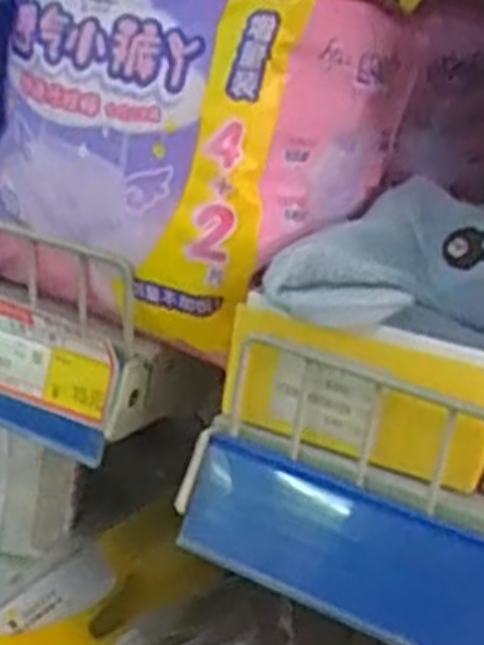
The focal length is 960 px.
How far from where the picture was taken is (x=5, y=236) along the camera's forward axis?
384 millimetres

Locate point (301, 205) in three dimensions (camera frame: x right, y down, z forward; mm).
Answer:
(21, -42, 354)

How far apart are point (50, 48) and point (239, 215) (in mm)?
94

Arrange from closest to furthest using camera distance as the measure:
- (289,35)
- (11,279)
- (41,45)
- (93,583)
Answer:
1. (289,35)
2. (41,45)
3. (11,279)
4. (93,583)

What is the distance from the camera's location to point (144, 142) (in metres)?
0.34

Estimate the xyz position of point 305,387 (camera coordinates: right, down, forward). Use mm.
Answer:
(21, 22, 328)

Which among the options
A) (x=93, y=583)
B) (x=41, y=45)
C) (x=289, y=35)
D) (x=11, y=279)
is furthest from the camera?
(x=93, y=583)

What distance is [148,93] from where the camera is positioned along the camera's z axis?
334 millimetres

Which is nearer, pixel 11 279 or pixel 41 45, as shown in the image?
pixel 41 45

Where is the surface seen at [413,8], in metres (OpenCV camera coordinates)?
(0.073, -0.134, 0.433)

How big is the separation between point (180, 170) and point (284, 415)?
0.299 ft

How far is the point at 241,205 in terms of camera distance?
0.34 meters

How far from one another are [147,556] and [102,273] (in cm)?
20.8

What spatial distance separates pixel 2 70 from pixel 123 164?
0.08 m

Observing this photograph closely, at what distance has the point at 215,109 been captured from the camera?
326 millimetres

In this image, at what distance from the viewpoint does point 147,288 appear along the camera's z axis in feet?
1.16

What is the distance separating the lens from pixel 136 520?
20.91 inches

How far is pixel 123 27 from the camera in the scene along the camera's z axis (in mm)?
338

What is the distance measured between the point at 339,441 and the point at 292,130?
0.356 ft

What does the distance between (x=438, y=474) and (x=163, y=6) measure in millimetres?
180

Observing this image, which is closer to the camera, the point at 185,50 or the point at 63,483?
the point at 185,50

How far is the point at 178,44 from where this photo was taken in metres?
0.33

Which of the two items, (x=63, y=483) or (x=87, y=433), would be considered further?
(x=63, y=483)
